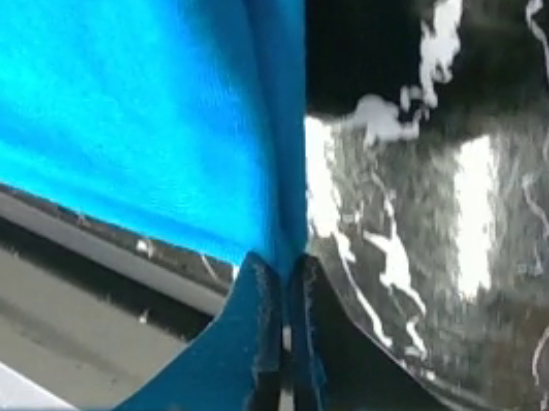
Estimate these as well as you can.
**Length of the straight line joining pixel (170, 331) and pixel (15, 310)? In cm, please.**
10.9 cm

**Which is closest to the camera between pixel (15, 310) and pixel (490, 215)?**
Pixel (490, 215)

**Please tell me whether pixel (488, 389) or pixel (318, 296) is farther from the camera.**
Pixel (488, 389)

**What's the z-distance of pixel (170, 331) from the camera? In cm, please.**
26.9 cm

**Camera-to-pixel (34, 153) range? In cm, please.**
18.0 cm

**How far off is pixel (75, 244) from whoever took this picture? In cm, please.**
27.8 cm

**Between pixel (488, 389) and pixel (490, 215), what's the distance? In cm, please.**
5.7 cm

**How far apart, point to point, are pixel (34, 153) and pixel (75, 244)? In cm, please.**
10.2 cm

